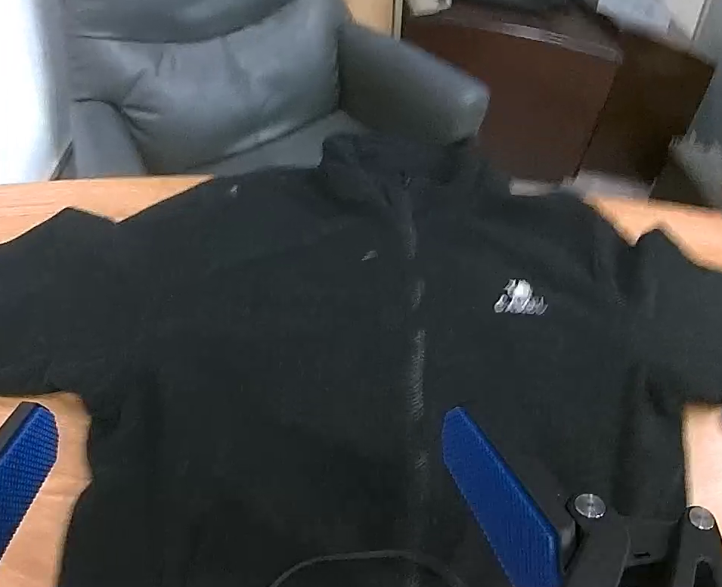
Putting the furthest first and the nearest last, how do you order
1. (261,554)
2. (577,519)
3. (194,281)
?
(194,281) → (261,554) → (577,519)

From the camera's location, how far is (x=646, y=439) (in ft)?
1.087

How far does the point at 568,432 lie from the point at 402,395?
14.2 cm

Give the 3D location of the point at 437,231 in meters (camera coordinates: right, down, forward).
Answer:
(0.075, -0.058, 0.443)

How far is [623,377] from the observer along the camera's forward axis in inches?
14.34

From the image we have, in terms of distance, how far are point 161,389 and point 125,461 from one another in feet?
0.220

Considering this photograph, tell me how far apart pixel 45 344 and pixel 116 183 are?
0.216m

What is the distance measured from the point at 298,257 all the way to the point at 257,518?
23.2 centimetres

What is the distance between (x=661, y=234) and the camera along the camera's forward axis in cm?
46.3

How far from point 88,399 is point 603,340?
450 millimetres

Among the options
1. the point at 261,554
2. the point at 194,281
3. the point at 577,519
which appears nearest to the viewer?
the point at 577,519

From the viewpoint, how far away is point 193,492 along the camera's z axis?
294 mm

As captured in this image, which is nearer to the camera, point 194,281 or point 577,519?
point 577,519

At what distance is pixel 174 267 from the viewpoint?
16.00 inches

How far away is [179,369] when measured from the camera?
0.352 m

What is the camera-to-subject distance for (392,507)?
29.9cm

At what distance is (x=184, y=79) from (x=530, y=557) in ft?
2.970

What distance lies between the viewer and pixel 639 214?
491 mm

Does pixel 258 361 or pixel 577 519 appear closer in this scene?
pixel 577 519

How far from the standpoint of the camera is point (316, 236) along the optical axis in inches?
17.22

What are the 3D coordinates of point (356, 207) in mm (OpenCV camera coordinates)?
(-3, -85, 458)

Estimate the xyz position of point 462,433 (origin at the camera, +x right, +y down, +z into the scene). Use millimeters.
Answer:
(27, 35, 114)

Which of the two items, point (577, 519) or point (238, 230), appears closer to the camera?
point (577, 519)
